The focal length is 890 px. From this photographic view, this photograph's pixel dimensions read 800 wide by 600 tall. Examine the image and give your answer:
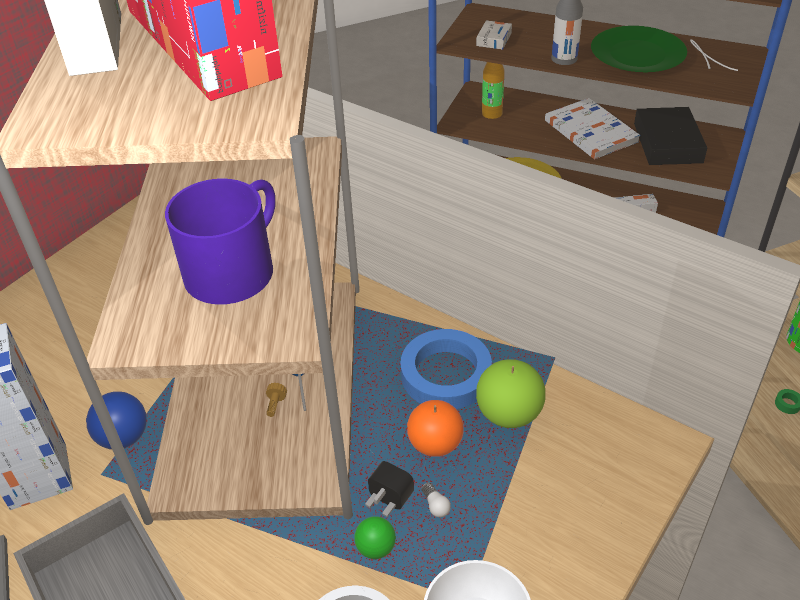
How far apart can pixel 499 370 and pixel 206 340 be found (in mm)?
353

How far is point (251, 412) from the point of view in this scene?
3.449ft

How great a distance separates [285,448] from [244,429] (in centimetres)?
5.8

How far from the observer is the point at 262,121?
2.118 feet

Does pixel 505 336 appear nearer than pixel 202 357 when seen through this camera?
No

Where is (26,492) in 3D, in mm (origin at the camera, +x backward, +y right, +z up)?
(-975, -409, -211)

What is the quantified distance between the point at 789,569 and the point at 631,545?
3.573 feet

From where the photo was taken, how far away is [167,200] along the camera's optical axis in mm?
966

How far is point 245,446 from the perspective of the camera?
1016 millimetres

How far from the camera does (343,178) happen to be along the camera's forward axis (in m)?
1.080

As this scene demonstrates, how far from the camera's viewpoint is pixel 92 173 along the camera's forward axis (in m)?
1.296

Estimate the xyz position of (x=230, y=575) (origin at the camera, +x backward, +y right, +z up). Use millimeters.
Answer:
(-919, -175, -284)

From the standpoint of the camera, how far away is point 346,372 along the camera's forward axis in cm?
109.1

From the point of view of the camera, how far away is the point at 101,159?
63.8 cm

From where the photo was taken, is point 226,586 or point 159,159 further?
point 226,586

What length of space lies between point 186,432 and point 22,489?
0.183 m

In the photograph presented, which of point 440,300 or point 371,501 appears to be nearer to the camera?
point 371,501
